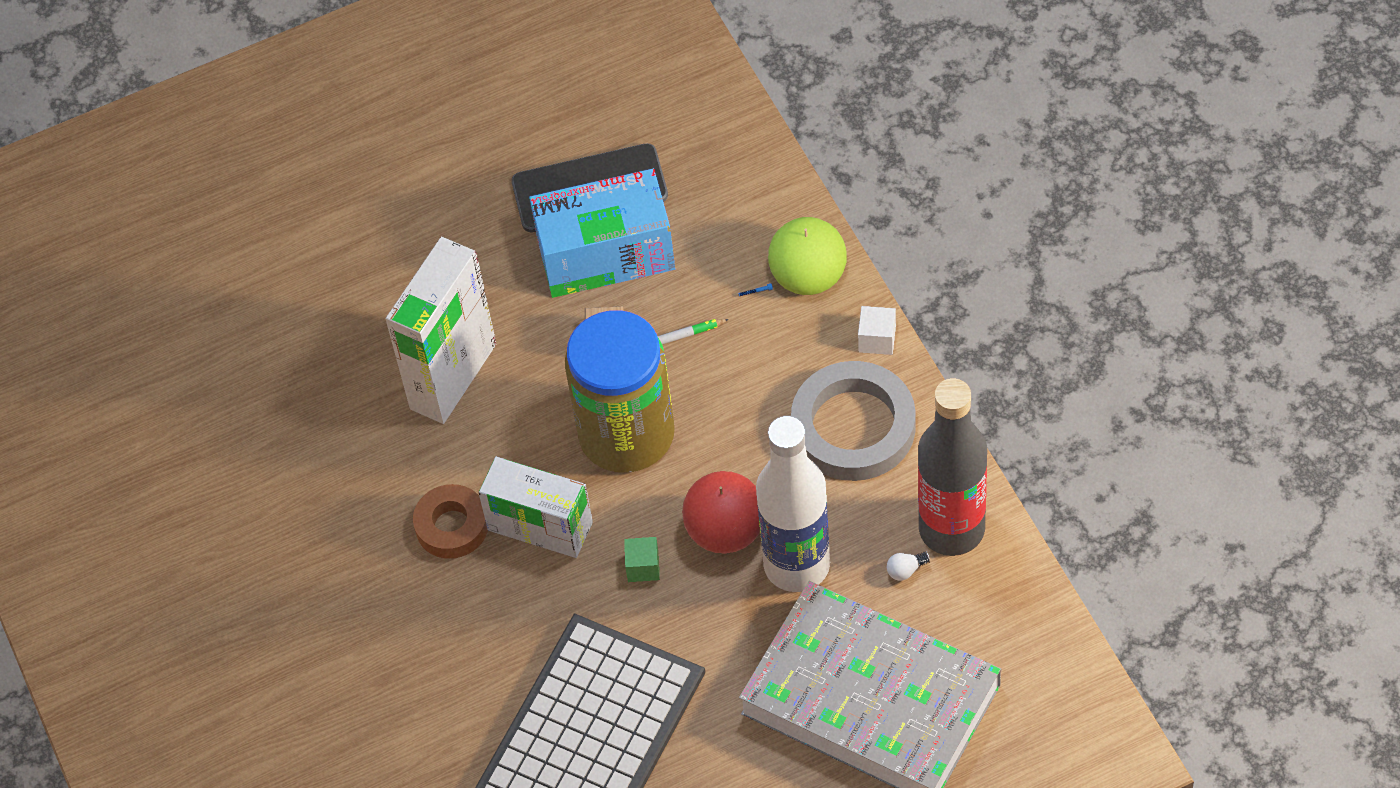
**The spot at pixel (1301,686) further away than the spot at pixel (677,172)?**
yes

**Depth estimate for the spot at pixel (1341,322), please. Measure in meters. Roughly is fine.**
3.9

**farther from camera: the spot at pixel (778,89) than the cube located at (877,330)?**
yes

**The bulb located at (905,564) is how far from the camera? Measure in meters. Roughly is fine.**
2.9

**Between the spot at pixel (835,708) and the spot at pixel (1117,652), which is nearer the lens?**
spot at pixel (835,708)

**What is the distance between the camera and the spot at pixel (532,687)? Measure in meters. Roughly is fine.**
2.8

